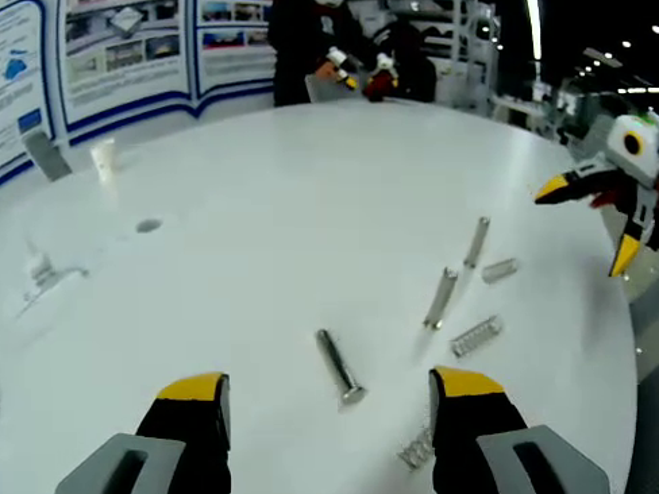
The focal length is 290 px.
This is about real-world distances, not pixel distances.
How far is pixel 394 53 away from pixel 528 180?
6.539 feet

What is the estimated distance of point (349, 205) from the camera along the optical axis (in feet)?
1.269

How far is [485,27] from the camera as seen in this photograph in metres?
2.139

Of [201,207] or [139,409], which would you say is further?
[201,207]

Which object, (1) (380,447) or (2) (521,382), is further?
(2) (521,382)

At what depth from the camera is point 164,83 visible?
4.929ft

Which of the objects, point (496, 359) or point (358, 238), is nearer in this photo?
point (496, 359)

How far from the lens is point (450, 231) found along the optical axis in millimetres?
341

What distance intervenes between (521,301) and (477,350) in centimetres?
9.0

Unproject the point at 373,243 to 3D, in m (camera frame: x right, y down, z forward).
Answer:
(0.049, -0.004, 0.315)

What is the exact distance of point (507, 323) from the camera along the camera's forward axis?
0.219 meters

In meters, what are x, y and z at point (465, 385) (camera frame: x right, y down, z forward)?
(0.049, 0.050, 0.087)

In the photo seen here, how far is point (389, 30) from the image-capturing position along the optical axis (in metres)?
1.797

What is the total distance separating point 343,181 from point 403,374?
1.088 feet

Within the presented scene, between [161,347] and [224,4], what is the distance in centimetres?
238.5

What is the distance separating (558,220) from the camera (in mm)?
381

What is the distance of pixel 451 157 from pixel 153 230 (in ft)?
2.013

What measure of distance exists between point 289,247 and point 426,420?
8.52 inches

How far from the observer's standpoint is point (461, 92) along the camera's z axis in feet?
6.979

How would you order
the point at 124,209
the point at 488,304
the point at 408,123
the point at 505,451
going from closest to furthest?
the point at 505,451 < the point at 488,304 < the point at 124,209 < the point at 408,123

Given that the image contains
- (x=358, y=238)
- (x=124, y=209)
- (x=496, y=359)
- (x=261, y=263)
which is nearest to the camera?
(x=496, y=359)

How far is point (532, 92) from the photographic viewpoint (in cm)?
383.1

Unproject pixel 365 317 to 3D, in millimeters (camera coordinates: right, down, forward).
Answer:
(30, 58, 230)
